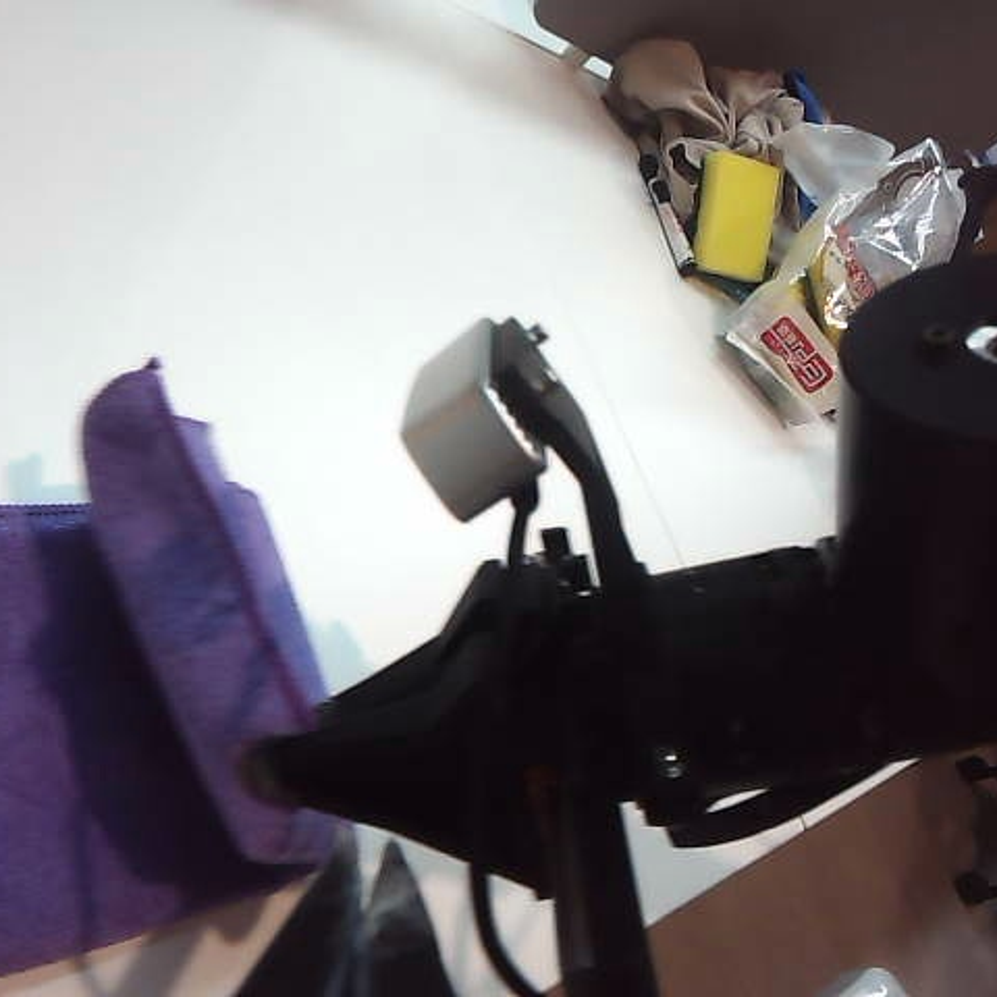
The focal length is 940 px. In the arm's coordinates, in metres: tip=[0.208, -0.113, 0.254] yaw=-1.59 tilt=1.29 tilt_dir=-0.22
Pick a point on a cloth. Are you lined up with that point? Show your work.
Cloth: at (50, 815)
Where the gripper would land if it went straight down: below the picture
Gap right in the picture ≈ 0.012 m
Gap up in the picture ≈ 0.083 m
Picture right, in the arm's axes = (cos(yaw), sin(yaw)) = (cos(-1.59), sin(-1.59)) = (-0.019, -1.000)
Picture up, in the arm's axes = (-sin(yaw), cos(yaw)) = (1.000, -0.019)
Move = gap right × picture right + gap up × picture up = 0.012 × (-0.019, -1.000) + 0.083 × (1.000, -0.019) = (0.083, -0.014) m
Target = tip + move = (0.208, -0.113) + (0.083, -0.014) = (0.291, -0.127) m
Distance to move = √(0.083² + (-0.014)²) = 0.084 m
Lined up (within 0.02 m)? 0.084 ≥ 0.02, so no
